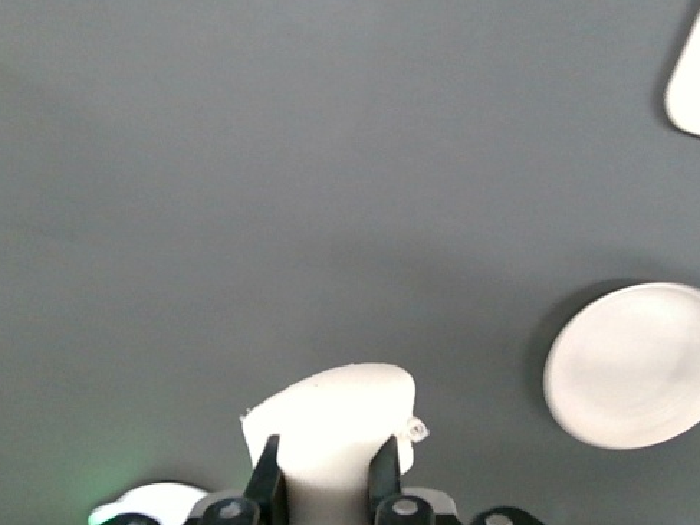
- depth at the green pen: not in frame
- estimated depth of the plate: 592 mm
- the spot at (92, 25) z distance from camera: 501 mm
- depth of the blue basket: not found
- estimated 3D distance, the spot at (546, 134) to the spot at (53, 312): 533 mm
